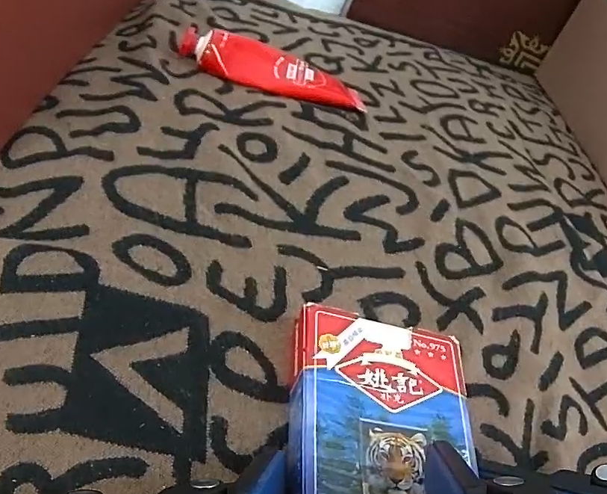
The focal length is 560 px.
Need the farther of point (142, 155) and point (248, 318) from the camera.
point (142, 155)
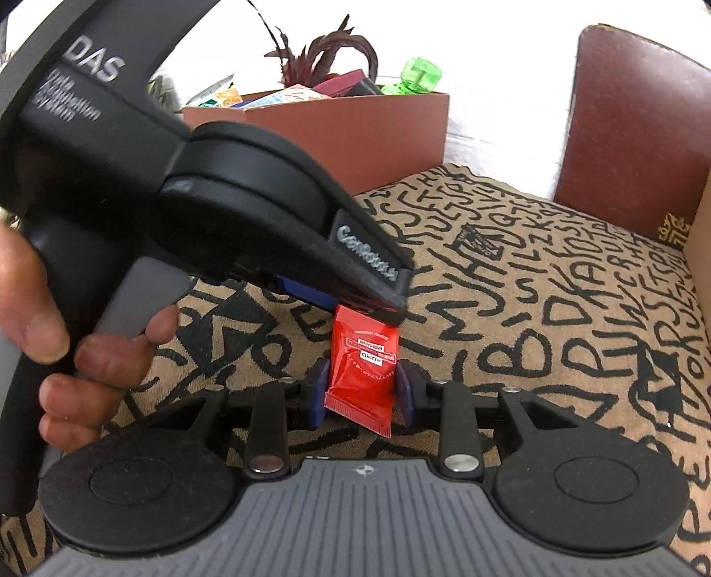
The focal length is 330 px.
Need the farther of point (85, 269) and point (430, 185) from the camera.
point (430, 185)
